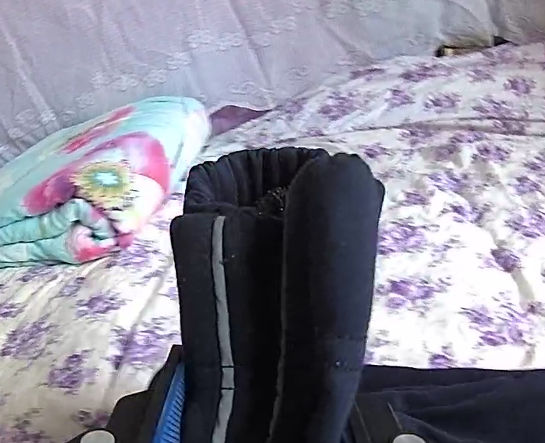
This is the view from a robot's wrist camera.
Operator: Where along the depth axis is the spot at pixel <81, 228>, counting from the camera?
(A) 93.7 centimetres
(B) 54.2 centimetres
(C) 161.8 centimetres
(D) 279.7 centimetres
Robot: (B) 54.2 centimetres
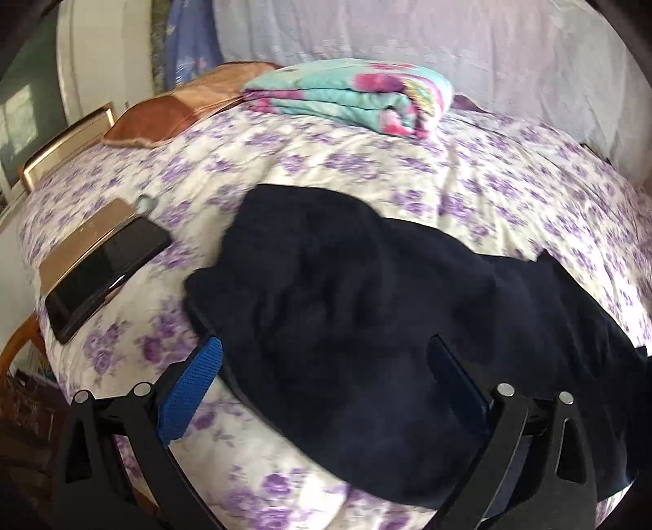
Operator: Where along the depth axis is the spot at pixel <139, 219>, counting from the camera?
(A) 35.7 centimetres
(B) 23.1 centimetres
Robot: (B) 23.1 centimetres
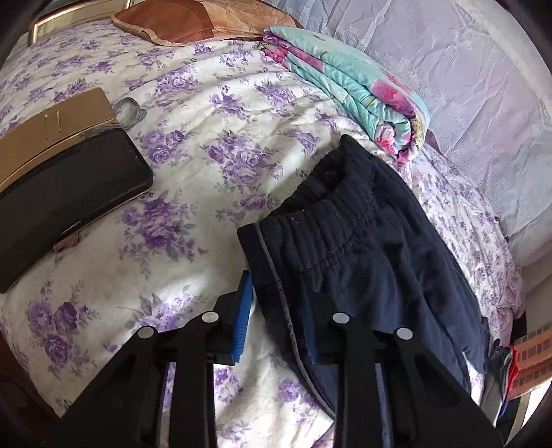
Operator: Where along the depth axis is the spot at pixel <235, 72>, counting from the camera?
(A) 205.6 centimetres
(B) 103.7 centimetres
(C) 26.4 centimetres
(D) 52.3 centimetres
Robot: (C) 26.4 centimetres
